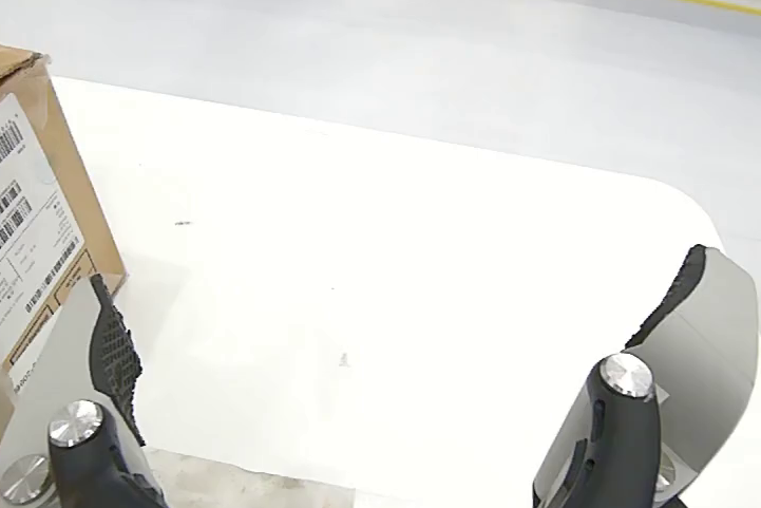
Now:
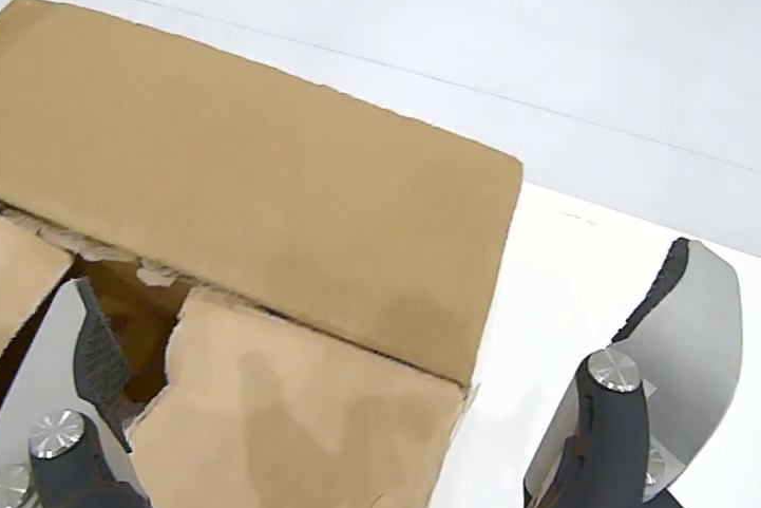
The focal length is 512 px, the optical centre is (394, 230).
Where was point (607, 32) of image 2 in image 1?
[437, 123]
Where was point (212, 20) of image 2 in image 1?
hidden
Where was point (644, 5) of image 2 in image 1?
[466, 101]
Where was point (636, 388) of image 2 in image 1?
on the gripper
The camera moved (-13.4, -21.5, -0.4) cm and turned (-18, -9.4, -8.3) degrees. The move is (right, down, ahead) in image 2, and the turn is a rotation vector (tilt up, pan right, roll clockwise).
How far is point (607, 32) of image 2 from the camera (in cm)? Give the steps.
Match in image 1: (437, 123)
Lens distortion: too large to triangulate
Depth by eye ≈ 139.3 cm
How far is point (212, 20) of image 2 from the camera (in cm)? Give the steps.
Match in image 1: hidden, so can't triangulate
Depth by eye ≈ 133.3 cm
